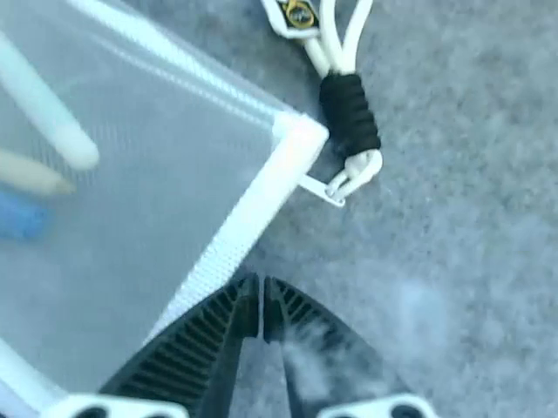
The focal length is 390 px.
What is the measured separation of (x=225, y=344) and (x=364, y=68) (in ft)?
0.430

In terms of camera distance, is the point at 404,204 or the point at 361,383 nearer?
the point at 361,383

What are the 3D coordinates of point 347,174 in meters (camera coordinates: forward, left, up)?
(0.160, -0.023, 0.014)

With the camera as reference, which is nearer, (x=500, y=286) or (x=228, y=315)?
(x=228, y=315)

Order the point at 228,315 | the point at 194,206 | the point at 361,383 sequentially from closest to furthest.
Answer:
the point at 361,383, the point at 228,315, the point at 194,206

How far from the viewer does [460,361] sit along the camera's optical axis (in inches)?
6.04

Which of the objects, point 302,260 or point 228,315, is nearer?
point 228,315

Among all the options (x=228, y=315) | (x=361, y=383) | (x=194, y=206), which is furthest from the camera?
(x=194, y=206)

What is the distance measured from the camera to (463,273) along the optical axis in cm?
16.0

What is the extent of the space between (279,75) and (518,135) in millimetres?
108

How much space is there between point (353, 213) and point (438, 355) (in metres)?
0.064

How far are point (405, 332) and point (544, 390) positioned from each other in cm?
5.9

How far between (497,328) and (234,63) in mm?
154

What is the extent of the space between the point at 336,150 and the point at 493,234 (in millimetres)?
73

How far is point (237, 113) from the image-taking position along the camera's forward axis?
148 mm

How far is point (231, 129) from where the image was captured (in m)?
0.148

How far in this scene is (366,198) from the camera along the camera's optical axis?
0.163m

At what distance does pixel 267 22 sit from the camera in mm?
174

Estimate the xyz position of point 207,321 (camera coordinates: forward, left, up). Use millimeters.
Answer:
(107, 23, -31)

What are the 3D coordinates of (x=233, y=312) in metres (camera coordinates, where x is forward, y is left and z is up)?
(0.112, 0.016, -0.029)

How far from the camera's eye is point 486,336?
0.511ft

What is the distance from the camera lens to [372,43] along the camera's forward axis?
0.177 metres

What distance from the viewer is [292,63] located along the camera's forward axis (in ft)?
0.561
